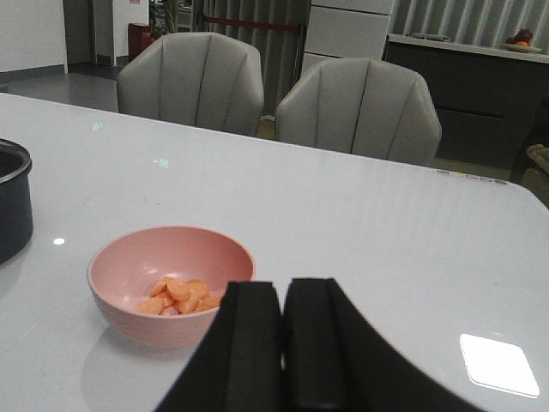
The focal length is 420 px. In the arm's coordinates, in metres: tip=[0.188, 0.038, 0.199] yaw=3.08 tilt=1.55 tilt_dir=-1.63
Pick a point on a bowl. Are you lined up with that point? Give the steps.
Bowl: pixel (129, 266)
Where the gripper would land, going straight down: below the picture
Error right in the picture: about -0.126 m
Error up in the picture: about 0.235 m
Picture right, in the arm's axes = (cos(yaw), sin(yaw)) = (cos(3.08), sin(3.08)) = (-0.998, 0.062)
Picture up, in the arm's axes = (-sin(yaw), cos(yaw)) = (-0.062, -0.998)
Move = error right * picture right + error up * picture up = -0.126 * (-0.998, 0.062) + 0.235 * (-0.062, -0.998) = (0.111, -0.242) m
Target = tip + move = (0.188, 0.038) + (0.111, -0.242) = (0.299, -0.204) m
Distance to move = sqrt(0.111^2 + (-0.242)^2) = 0.266 m
Lined up (within 0.02 m)? 0.266 >= 0.02, so no
